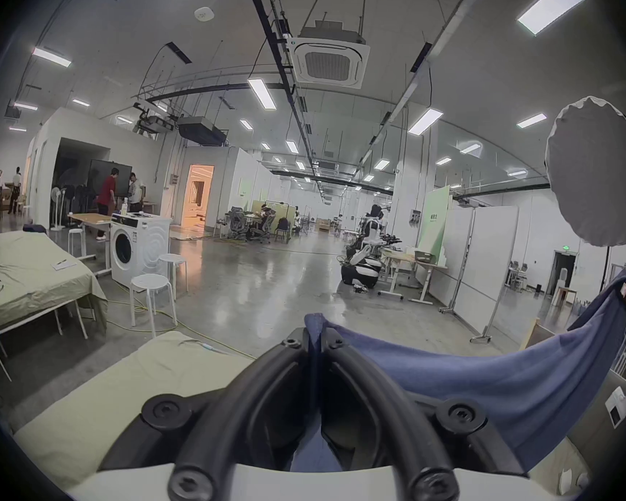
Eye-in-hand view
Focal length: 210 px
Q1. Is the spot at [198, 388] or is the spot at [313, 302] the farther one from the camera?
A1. The spot at [313, 302].

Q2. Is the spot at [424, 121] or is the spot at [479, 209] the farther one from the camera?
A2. The spot at [424, 121].

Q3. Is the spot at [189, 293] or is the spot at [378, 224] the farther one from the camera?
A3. The spot at [378, 224].

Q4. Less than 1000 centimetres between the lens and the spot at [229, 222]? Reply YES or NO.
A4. YES.

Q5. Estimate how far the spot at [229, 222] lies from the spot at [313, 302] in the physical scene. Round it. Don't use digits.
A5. Four hundred twenty-nine centimetres.

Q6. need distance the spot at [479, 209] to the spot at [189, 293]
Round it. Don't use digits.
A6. Four hundred thirty-one centimetres.

